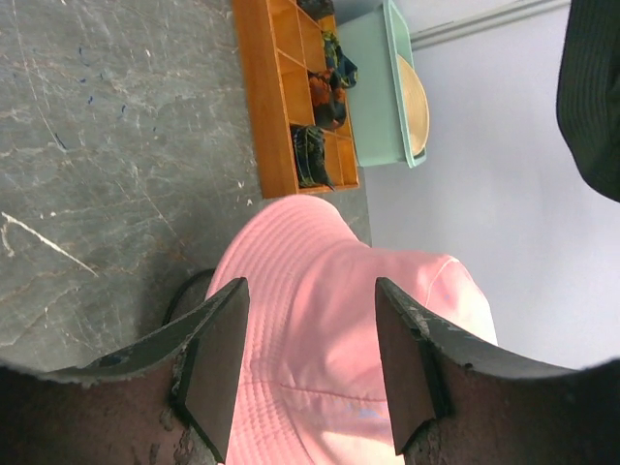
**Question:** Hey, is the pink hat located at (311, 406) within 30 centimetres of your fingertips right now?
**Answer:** Yep

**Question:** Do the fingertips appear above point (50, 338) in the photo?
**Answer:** Yep

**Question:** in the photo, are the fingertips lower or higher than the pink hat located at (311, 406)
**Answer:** Higher

